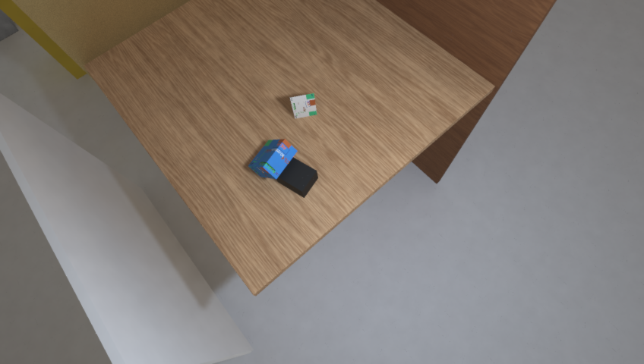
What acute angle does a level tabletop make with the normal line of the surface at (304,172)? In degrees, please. 90
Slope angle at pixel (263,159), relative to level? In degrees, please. 44
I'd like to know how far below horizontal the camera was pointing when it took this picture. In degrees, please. 67
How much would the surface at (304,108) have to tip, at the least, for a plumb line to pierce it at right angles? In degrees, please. 90
